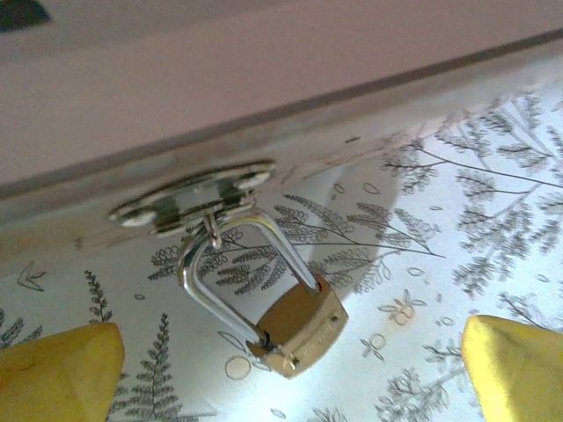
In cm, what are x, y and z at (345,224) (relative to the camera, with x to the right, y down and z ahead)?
(2.3, 0.5, 13.1)

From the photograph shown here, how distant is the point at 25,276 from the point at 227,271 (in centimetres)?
6.3

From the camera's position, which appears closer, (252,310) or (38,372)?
(38,372)

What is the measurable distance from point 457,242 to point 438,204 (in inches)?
0.69

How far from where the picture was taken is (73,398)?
7.6 centimetres

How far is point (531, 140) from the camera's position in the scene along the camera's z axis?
0.503 feet

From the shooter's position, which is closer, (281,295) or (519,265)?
(281,295)

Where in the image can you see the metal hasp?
[193,198]

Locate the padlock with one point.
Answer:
(303, 327)

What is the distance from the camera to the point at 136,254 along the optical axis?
0.375 feet

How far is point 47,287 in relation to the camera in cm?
10.8

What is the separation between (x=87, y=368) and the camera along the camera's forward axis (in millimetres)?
80

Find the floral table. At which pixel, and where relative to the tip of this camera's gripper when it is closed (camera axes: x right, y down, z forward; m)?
[457,202], offset (0.070, -0.038, 0.048)

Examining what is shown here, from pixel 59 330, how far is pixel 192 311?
0.134 feet

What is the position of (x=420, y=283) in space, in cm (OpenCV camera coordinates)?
(5.4, 2.8, 13.4)

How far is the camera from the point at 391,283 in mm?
132

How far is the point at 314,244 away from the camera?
0.127 m

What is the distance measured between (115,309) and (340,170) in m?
0.093

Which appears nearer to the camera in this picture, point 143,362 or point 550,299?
point 143,362

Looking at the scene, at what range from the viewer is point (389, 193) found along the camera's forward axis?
5.34 inches
